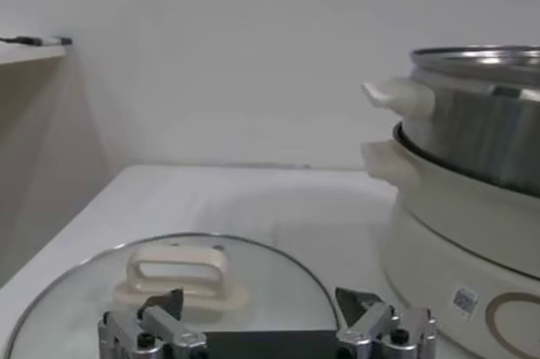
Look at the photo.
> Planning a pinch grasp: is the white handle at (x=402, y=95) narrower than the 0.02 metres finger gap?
No.
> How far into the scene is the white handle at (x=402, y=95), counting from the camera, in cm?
29.5 centimetres.
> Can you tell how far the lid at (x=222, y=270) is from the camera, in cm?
31.2 centimetres.
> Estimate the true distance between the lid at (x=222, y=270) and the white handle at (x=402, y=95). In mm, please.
197 millimetres.
